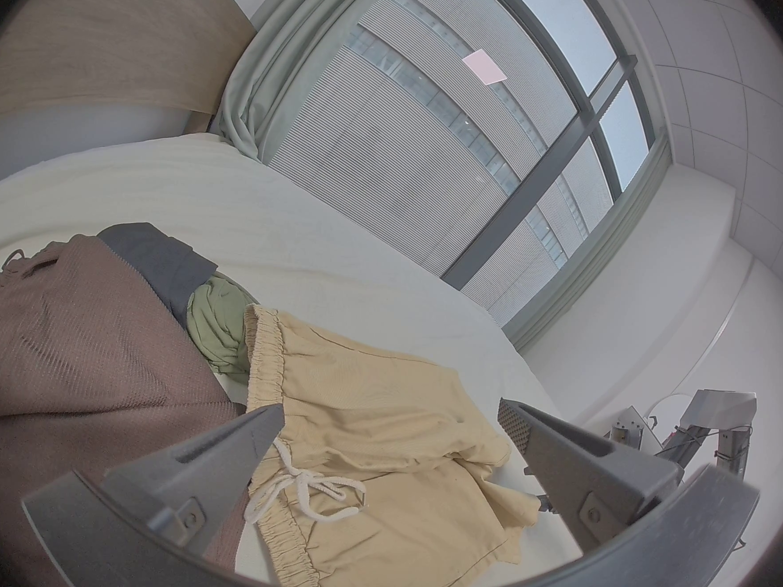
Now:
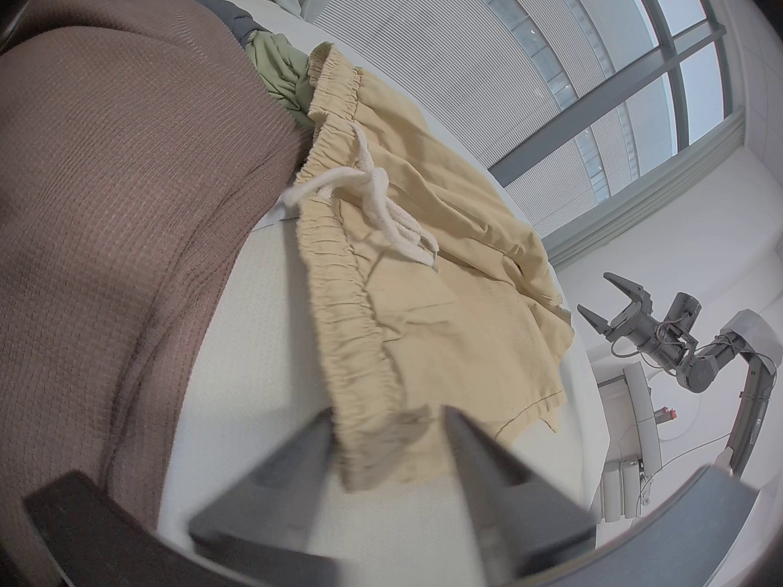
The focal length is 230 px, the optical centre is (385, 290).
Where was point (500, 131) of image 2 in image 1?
[450, 238]
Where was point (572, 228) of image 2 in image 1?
[535, 306]
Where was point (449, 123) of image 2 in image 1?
[402, 240]
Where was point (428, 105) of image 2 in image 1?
[381, 227]
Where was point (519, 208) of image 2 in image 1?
[481, 301]
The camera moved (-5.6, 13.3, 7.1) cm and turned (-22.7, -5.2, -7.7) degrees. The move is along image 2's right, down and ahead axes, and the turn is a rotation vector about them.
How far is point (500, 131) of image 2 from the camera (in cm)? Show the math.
In image 1: (450, 238)
Lens distortion: too large to triangulate
Estimated depth ≈ 108.0 cm
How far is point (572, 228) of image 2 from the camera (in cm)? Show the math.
In image 1: (535, 306)
Lens distortion: too large to triangulate
Estimated depth ≈ 140.8 cm
